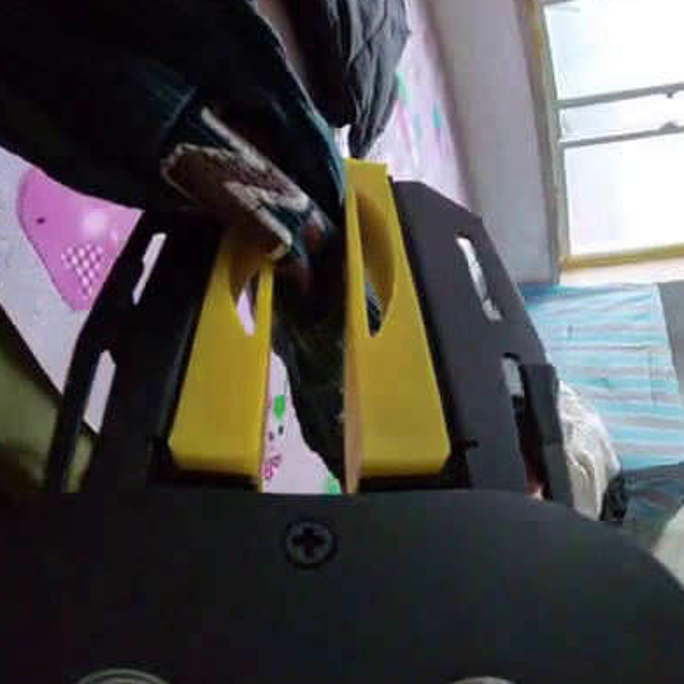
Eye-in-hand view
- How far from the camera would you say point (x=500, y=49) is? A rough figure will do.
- About 1.9 m from the camera.
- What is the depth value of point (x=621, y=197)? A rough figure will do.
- That's 2.5 m.
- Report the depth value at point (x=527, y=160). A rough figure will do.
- Roughly 2.3 m from the viewpoint.
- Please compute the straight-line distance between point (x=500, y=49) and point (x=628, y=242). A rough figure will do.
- approx 1.5 m
